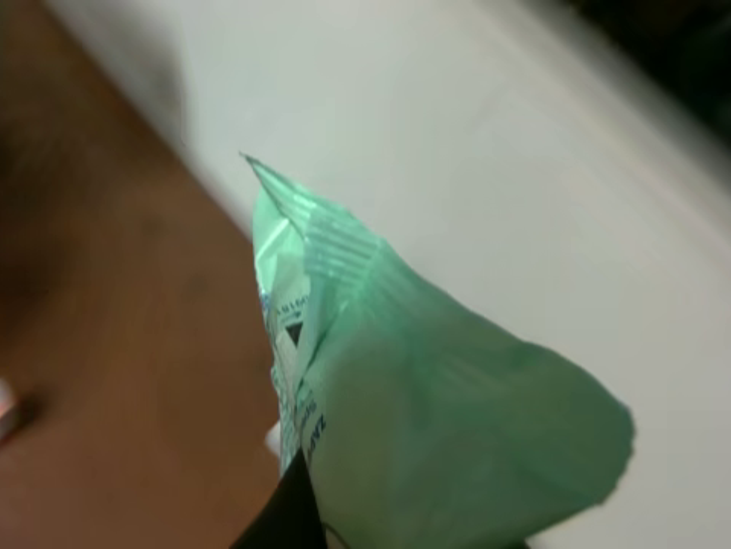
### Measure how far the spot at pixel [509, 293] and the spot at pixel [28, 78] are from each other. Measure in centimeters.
59.7

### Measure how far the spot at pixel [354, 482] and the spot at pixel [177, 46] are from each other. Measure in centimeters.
61.3

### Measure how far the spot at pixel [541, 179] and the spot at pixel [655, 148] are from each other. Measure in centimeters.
7.9

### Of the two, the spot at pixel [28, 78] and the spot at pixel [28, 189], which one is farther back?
spot at pixel [28, 78]

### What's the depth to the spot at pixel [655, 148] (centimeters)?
32.5

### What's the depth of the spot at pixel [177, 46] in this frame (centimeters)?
56.3

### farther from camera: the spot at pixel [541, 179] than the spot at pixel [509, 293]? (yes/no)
No

